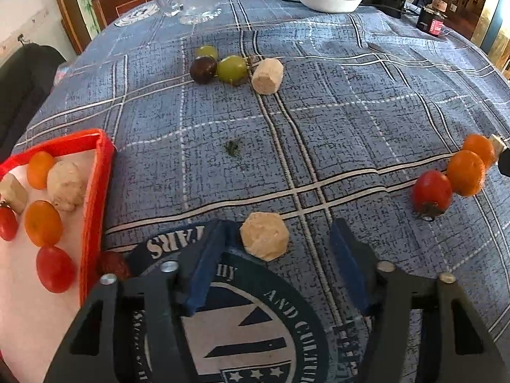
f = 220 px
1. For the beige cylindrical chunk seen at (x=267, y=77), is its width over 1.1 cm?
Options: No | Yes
Yes
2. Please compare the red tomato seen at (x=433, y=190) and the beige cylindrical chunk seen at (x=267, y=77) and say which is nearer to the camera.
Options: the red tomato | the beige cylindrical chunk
the red tomato
